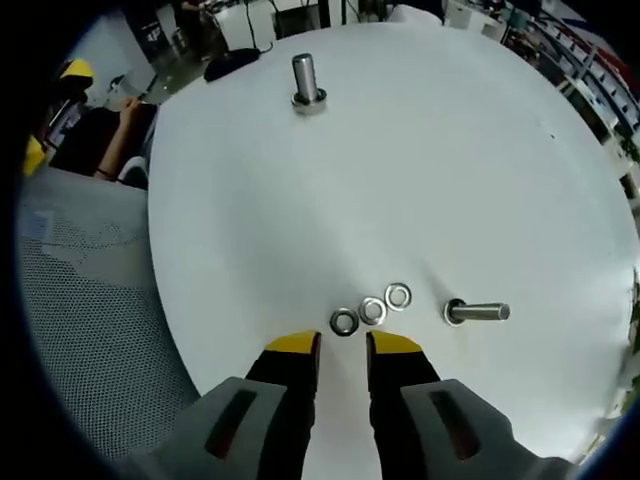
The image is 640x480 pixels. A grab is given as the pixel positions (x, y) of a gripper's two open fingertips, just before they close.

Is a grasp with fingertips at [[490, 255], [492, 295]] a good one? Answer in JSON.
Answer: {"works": false, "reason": "misses"}

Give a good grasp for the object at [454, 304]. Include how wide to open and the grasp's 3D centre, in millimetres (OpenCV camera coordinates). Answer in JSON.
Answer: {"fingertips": [[471, 288], [478, 335]], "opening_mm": 29, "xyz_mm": [82, 42, 100]}

